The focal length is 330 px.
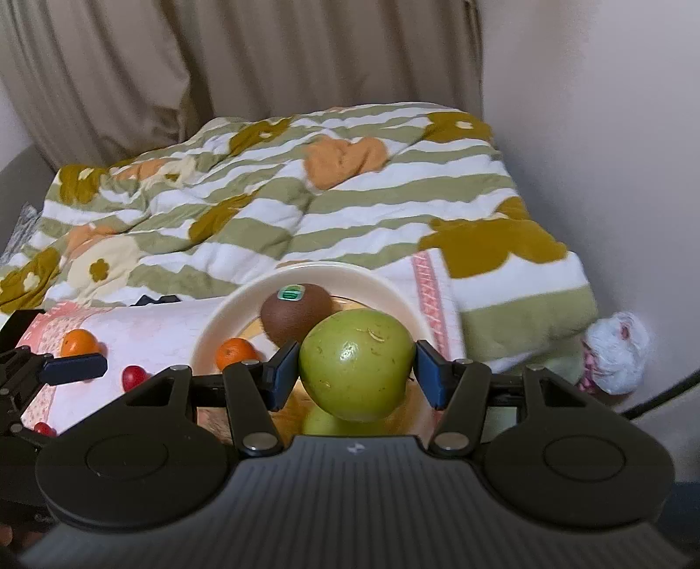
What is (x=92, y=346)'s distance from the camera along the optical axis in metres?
0.277

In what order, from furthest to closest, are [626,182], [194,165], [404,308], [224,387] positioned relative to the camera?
[194,165], [626,182], [404,308], [224,387]

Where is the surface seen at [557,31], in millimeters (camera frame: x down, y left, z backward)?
(-541, -456, -475)

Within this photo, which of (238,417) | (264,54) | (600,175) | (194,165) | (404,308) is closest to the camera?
(238,417)

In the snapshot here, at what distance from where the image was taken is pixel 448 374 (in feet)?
0.330

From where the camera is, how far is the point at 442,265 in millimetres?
319

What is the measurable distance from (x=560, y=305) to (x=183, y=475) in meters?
0.441

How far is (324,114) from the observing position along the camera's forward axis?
41.75 inches

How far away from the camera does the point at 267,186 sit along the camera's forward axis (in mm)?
719

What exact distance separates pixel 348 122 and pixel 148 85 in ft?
2.709

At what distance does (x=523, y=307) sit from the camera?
14.99 inches

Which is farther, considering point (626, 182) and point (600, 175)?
point (600, 175)

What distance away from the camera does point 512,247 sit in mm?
416

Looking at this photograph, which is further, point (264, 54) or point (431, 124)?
point (264, 54)

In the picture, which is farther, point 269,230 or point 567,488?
point 269,230

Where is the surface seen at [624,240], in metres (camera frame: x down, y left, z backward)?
(-0.062, -0.527, -0.475)

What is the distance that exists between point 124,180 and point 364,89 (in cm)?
97.4

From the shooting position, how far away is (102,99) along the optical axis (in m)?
0.929

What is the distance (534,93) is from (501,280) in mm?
630

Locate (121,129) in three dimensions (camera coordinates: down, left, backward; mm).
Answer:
(-620, 1020, -1057)

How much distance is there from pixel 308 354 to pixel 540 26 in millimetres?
878

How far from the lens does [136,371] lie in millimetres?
254

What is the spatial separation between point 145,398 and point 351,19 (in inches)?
50.82
